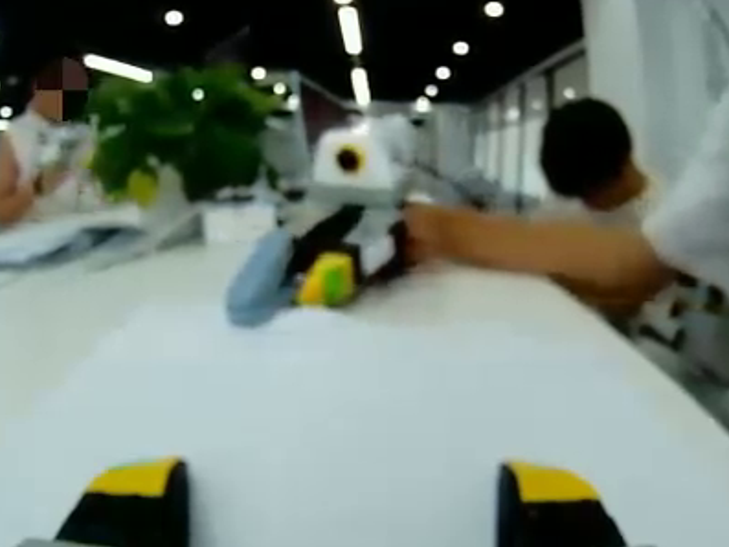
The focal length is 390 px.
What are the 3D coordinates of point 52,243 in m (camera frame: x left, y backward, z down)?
(0.409, -0.396, -0.044)

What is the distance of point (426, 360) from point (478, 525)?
0.364ft

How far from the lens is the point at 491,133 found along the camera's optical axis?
19.161 ft

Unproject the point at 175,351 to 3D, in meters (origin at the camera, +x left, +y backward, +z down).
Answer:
(0.107, -0.200, 0.043)

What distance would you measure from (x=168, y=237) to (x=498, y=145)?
6.001m

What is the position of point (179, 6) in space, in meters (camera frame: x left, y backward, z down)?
(1.930, -3.099, -2.849)

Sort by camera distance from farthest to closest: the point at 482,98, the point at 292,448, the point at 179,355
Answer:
the point at 482,98 → the point at 179,355 → the point at 292,448

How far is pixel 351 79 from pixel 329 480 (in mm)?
6350

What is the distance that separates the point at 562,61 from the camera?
12.941 feet

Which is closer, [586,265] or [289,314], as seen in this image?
[289,314]

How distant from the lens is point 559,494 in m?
0.081

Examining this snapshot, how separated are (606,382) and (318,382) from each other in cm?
15.1

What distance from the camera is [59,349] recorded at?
0.187 meters

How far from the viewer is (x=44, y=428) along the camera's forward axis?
0.383 ft

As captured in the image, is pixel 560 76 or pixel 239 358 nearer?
pixel 239 358

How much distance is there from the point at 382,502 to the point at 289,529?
31 millimetres

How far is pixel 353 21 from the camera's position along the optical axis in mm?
3854

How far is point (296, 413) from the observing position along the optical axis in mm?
154

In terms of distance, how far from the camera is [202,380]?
0.570 feet

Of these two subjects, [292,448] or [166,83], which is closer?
[292,448]

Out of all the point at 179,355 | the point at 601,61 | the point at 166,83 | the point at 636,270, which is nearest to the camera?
the point at 179,355

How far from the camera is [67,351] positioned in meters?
0.186

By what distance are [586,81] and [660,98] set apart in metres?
2.170
